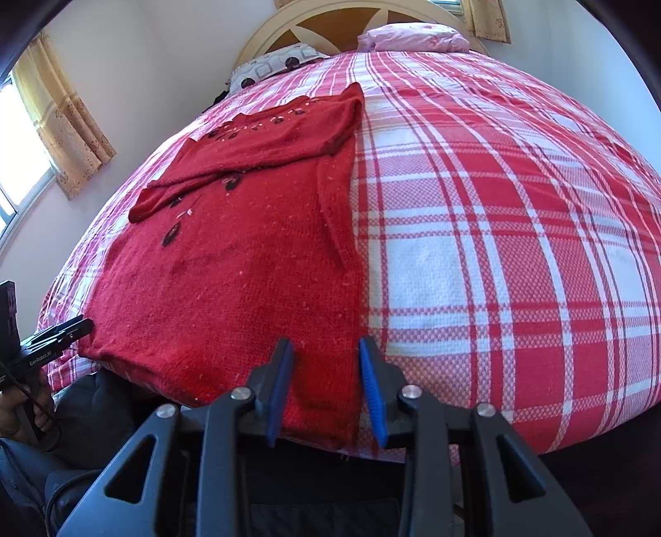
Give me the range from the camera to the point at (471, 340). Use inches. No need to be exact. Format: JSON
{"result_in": 4}
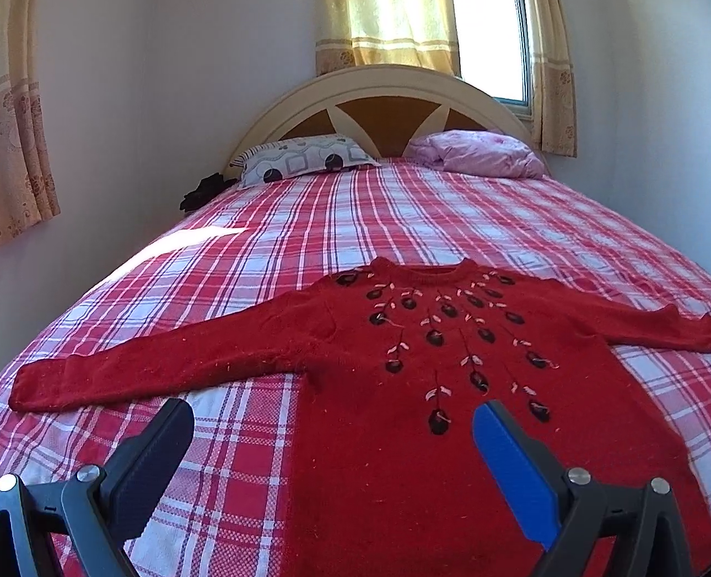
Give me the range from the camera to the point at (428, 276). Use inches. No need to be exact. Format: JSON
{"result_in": 19}
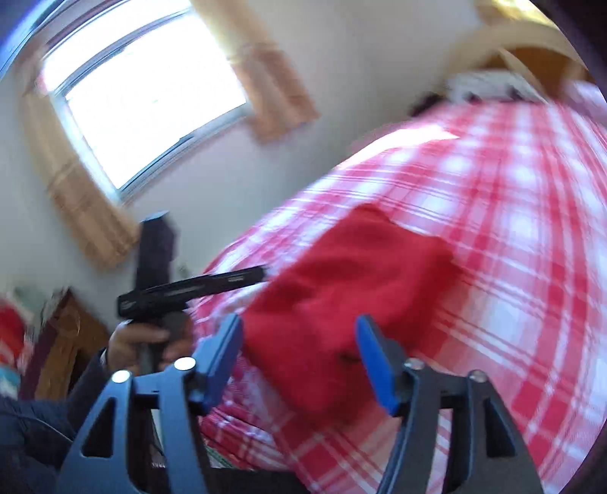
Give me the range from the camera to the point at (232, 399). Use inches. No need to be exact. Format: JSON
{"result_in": 9}
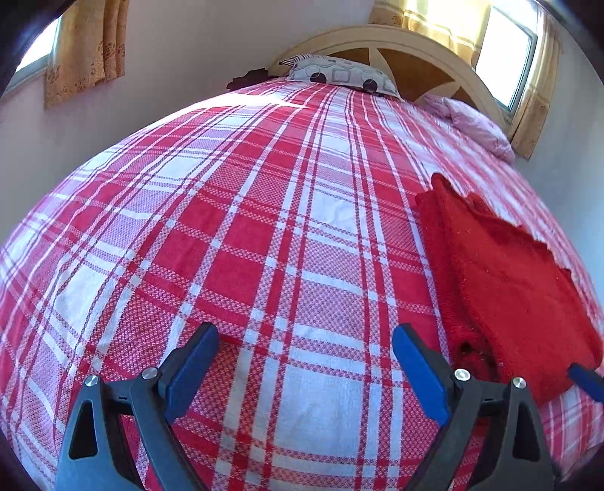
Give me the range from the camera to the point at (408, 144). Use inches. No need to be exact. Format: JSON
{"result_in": 15}
